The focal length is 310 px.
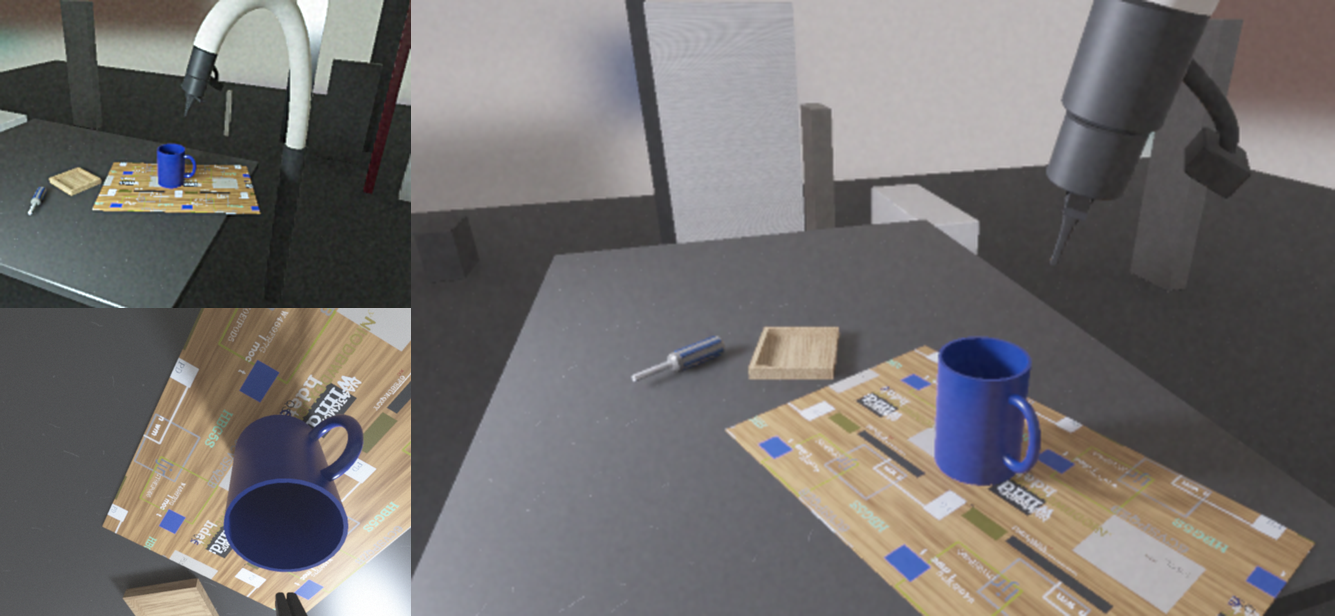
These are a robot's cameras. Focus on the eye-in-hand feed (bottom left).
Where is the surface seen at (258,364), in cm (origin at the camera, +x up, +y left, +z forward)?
(8.5, -4.6, 27.2)

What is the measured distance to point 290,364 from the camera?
0.268 meters

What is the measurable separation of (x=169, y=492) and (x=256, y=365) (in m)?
0.169

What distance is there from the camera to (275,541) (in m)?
0.260

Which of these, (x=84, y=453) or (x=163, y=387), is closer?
(x=163, y=387)

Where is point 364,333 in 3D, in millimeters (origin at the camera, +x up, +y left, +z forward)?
(103, -127, 248)

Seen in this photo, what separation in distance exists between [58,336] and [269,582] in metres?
0.367

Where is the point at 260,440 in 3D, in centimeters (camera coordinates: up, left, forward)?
(1.7, -4.5, 25.3)

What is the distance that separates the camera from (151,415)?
314 millimetres

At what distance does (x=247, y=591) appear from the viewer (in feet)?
1.375

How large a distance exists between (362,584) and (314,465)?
249 mm

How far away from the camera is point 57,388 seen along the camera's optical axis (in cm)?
31.5

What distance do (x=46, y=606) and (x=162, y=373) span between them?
44.6cm

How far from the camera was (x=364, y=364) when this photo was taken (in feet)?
0.849

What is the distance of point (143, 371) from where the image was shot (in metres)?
0.293

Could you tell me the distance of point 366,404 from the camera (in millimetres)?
275

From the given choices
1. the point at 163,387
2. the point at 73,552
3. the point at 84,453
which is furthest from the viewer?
the point at 73,552

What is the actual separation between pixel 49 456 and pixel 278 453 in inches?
10.59

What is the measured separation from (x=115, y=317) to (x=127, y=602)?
14.77 inches

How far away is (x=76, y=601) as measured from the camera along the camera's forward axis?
493 mm

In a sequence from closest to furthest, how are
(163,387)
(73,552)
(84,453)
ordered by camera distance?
1. (163,387)
2. (84,453)
3. (73,552)

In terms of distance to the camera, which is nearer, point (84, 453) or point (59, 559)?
point (84, 453)
